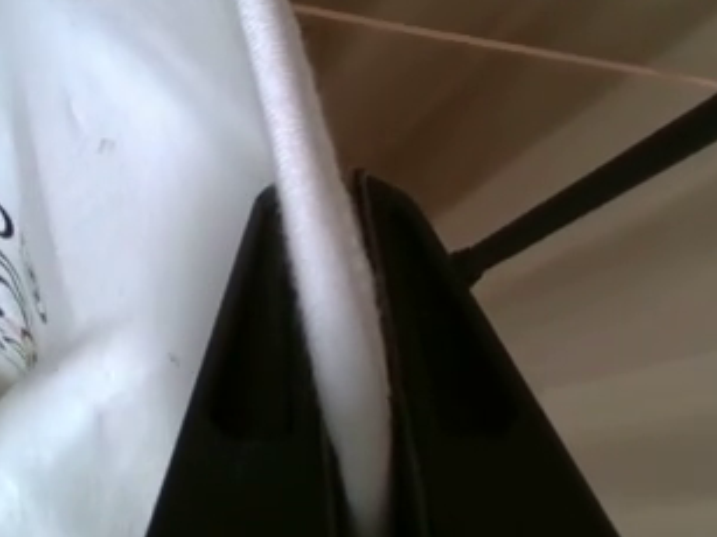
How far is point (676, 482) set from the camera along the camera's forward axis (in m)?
0.913

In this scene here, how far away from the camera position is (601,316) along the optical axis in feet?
2.749

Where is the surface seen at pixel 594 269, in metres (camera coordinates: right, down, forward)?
(0.237, 0.000, 0.796)

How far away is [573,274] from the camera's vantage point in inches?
32.12

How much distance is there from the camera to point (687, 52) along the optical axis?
58.0 centimetres

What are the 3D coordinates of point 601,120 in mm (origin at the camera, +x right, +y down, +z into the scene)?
(206, -129, 664)

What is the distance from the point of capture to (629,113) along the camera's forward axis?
64.1 cm

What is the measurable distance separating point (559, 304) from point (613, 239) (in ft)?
0.435

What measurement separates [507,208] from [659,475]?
384 mm

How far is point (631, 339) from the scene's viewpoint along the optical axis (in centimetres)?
82.8

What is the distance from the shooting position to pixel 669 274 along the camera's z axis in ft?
2.439

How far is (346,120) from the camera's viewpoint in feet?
2.888

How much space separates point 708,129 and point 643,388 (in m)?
0.550

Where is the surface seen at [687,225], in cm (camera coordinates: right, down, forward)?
(28.5, -3.9, 68.8)

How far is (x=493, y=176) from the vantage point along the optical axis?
2.575ft
